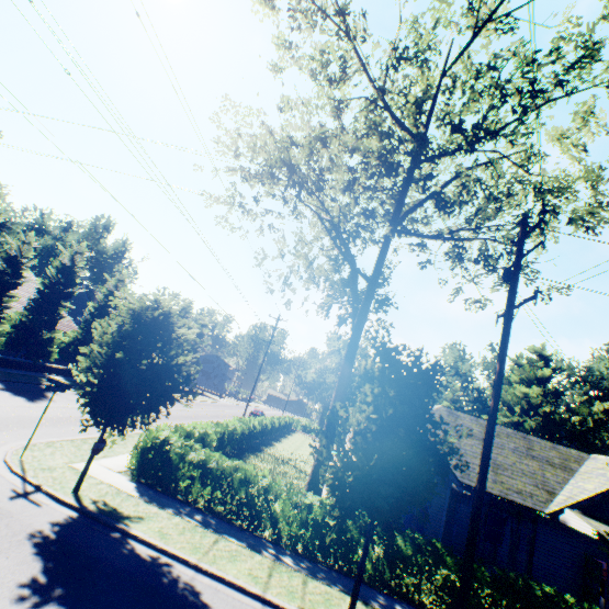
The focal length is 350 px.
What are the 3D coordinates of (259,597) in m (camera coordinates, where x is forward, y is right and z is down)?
(8.49, -1.09, 6.88)

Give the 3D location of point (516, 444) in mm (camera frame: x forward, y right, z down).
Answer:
(24838, 14198, 9415)

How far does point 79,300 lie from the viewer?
5971 centimetres

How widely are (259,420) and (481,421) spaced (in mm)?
18256

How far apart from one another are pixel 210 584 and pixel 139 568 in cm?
166

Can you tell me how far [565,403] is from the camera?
69536 mm

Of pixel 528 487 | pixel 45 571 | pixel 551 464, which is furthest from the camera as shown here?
pixel 551 464

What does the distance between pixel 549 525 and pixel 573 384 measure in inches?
2548

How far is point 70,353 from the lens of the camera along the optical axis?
33.0 meters

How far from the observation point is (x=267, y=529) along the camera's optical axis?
11.6 m

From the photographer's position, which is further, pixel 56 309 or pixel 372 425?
pixel 56 309

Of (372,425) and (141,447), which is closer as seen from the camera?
(372,425)

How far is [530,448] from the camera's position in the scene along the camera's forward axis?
24863 mm

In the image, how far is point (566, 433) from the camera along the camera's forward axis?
53461 mm

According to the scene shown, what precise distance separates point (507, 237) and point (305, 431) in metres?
58.5

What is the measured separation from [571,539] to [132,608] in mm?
23013

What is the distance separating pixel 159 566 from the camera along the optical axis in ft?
27.0

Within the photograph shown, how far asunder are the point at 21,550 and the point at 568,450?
3065 centimetres

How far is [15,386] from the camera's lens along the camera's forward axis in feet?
65.2

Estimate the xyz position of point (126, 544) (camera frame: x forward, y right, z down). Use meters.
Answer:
(8.59, -4.37, 5.85)

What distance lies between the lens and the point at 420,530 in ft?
64.7

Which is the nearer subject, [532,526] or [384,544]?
[384,544]

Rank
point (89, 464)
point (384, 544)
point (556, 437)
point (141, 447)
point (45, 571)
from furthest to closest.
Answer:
point (556, 437)
point (141, 447)
point (384, 544)
point (89, 464)
point (45, 571)
